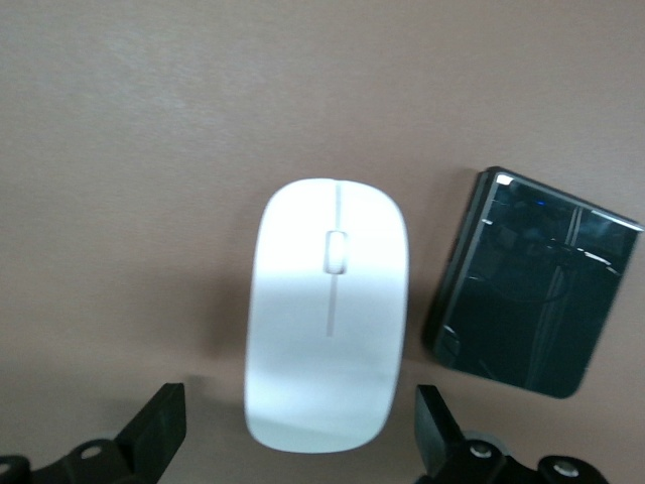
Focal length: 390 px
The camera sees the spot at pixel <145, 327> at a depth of 16 cm.
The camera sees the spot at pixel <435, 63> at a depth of 16 cm.
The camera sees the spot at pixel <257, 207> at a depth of 16 cm.
